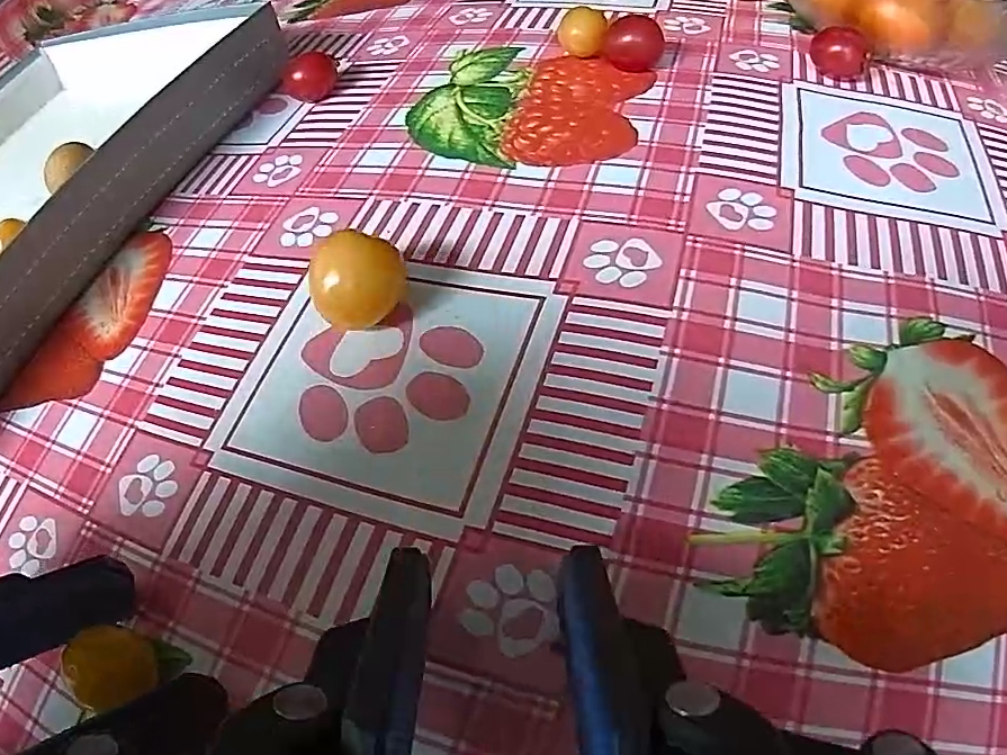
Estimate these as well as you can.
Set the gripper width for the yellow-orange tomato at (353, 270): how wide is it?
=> 2.4 cm
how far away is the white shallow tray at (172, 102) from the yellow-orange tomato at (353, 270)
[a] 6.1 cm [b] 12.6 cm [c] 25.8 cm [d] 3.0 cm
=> [b] 12.6 cm
